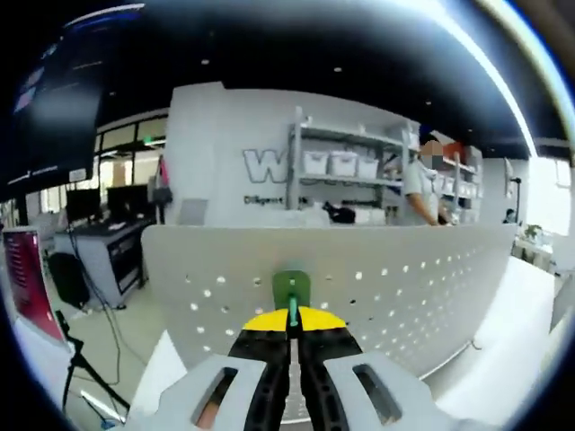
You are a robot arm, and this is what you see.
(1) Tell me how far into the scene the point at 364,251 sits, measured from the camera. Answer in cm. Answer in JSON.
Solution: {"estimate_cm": 13.4}
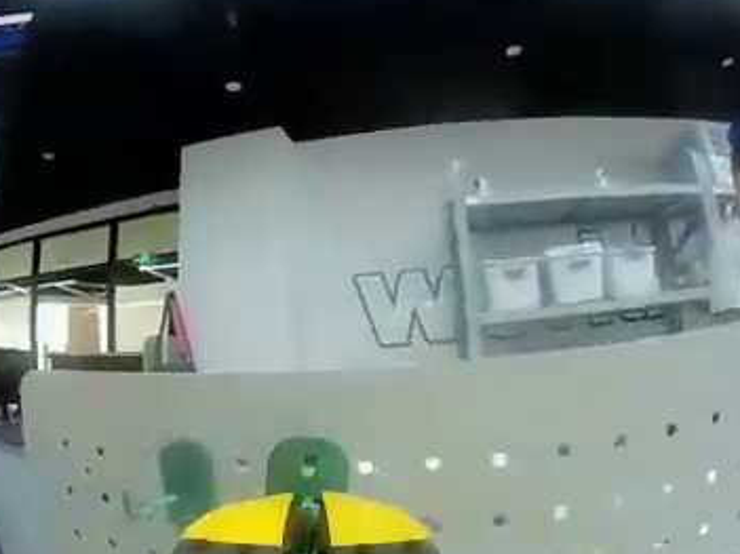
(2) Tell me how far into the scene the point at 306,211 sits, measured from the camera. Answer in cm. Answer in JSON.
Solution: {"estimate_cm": 285.2}
